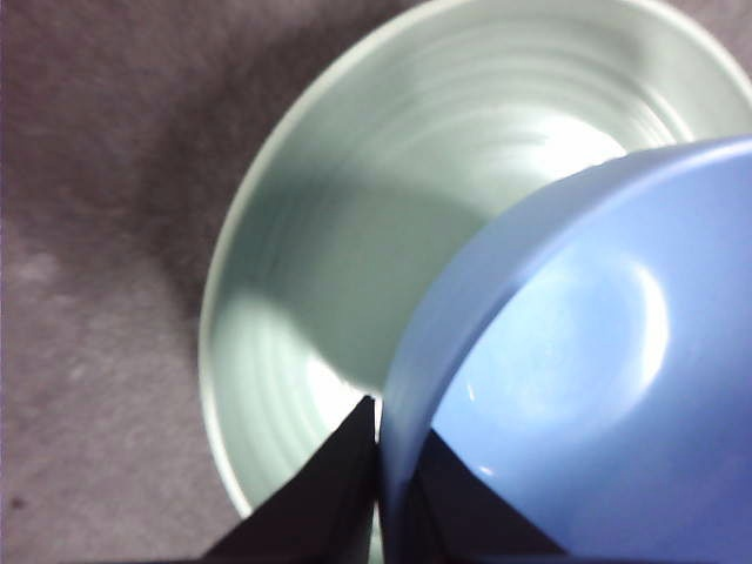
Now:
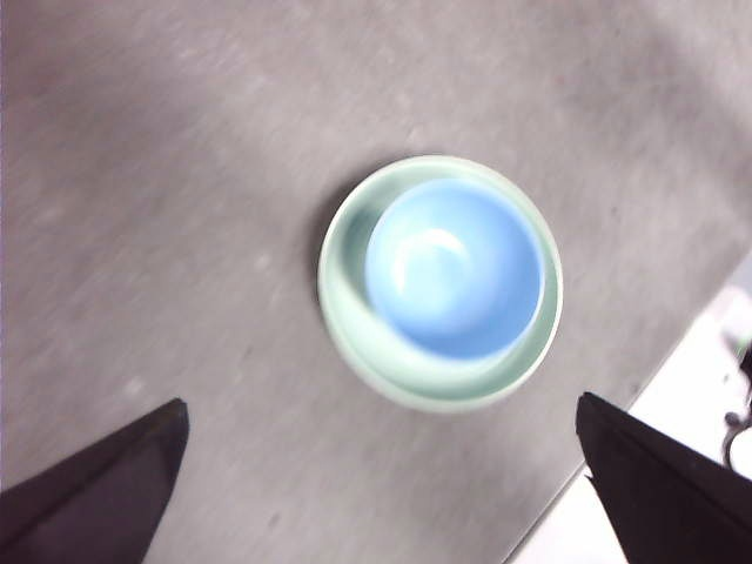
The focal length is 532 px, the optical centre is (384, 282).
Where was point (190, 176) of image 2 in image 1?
out of view
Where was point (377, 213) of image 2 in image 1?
[382, 131]
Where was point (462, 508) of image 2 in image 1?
out of view
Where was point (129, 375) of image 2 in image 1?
out of view
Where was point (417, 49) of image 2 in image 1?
out of view
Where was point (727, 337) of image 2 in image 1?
out of view
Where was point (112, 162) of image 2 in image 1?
out of view
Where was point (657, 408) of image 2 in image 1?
out of view
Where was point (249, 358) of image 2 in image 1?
[24, 512]
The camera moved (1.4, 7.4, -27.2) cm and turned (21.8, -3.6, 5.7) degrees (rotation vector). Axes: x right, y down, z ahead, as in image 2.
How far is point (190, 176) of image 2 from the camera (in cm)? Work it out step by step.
Same point in image 1: out of view, so can't triangulate
Depth ≈ 40.7 cm
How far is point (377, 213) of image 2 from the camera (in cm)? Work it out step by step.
Same point in image 1: (382, 131)
Lens distortion: small
Without the rotation = (382, 131) rotated by (-21.8, 3.6, -5.7) degrees = (411, 336)
Disparity in y = 336 - 213 = 123 px
Pixels from centre = 336 - 282 = 54 px
Depth = (focal length × move down - pixels from centre × move ahead) / disparity = (532 × 7.4 - 54 × (-27.2)) / 123 = (3936.8 - (-1468.8)) / 123 = 5405.6 / 123 = 43.9 cm
